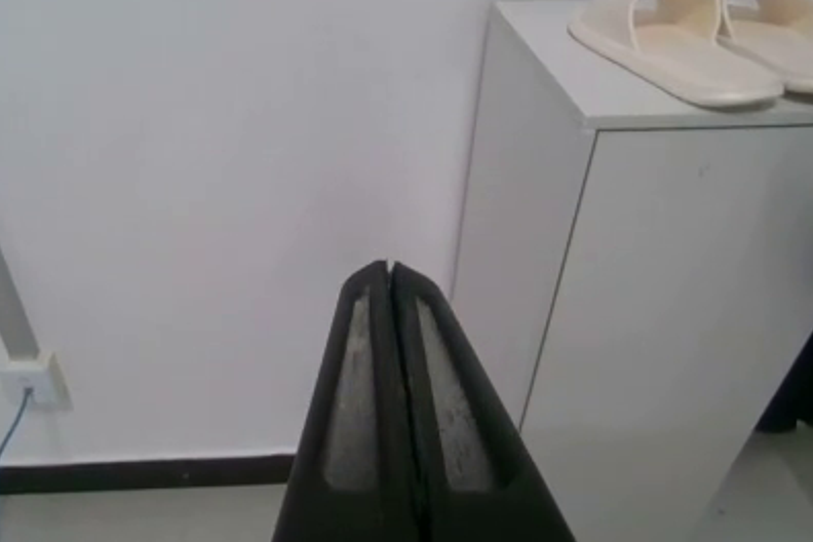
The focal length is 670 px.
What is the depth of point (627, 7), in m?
0.420
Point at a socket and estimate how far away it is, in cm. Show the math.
Location: (29, 374)
Edges: (6, 393), (62, 379)
Apparent span = sqrt((62 - 6)^2 + (393 - 379)^2) = 58 px
True span ≈ 6.8 cm
Depth = focal length * true span / apparent span = 670 * 6.8 / 58 = 78.6 cm
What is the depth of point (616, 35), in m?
0.432
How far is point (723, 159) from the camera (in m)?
0.396
